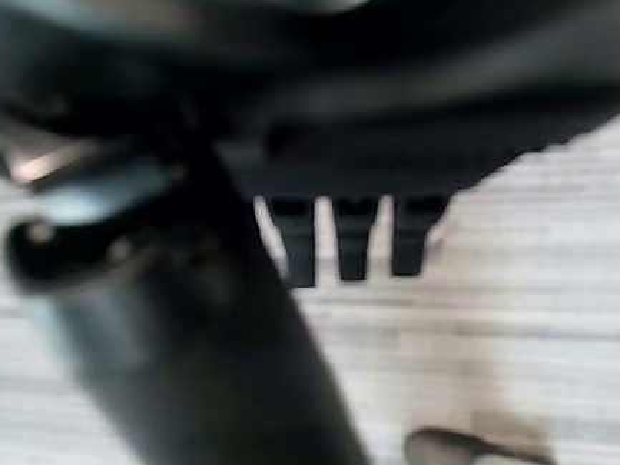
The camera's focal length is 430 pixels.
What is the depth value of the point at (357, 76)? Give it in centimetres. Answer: 5.3
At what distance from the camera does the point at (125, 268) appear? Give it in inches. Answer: 2.2
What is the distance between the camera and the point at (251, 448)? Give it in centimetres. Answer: 6.4
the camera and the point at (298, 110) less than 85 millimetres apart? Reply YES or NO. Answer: YES
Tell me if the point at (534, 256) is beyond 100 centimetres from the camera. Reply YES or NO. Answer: NO
